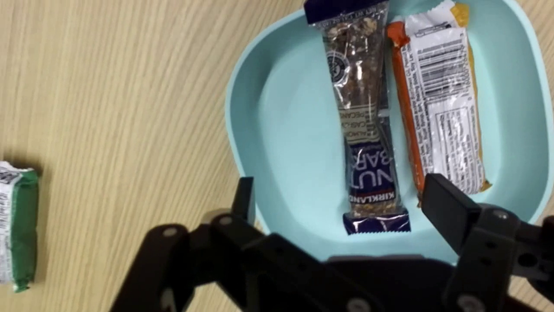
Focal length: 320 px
Prompt: Quick one: the dark-ended nut bar @ (362, 125) nearer the lens than the tray @ (299, 130)? (Y/N)
Response: Y

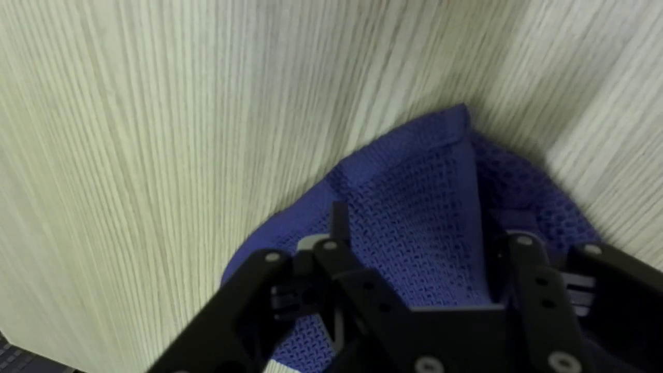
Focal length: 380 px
Prompt: Quick one: the woven cloth @ (409, 217) nearer the lens than the point at (33, 180)? (Y/N)
Response: Y

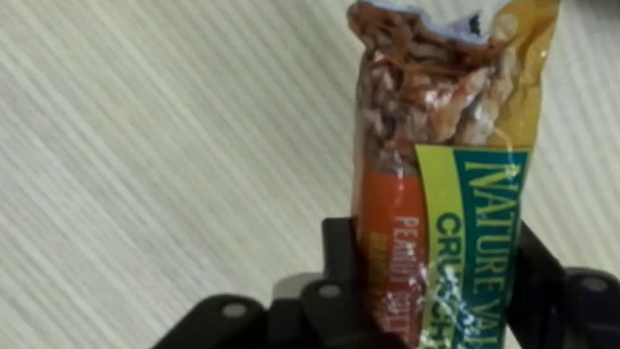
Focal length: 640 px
Prompt: Quick one: the point at (205, 47) nearer the lens than the granola bar @ (441, 231)? (Y/N)
Response: N

